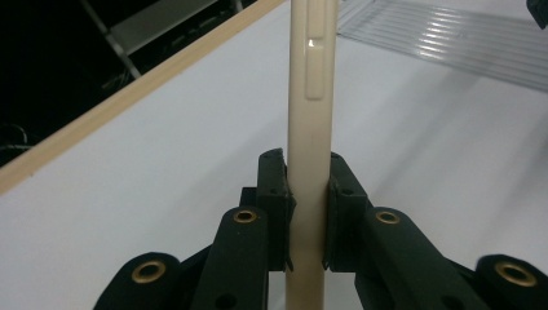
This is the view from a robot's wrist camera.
From where the camera stands, is the case near (313, 129) or the spot at pixel (166, 185) closer?
Answer: case near (313, 129)
From where the camera stands, is the spot at pixel (184, 251) or the spot at pixel (260, 215) closer?
Answer: spot at pixel (260, 215)
From where the camera stands, is the spot at pixel (200, 146) or the spot at pixel (23, 113) closer?
Answer: spot at pixel (200, 146)
From where the camera stands, is the spot at pixel (522, 83) or the spot at pixel (292, 291) closer?
Answer: spot at pixel (292, 291)
How far off is the case near (313, 129) from the spot at pixel (522, 83) (m)? Just the number.
Answer: 0.24
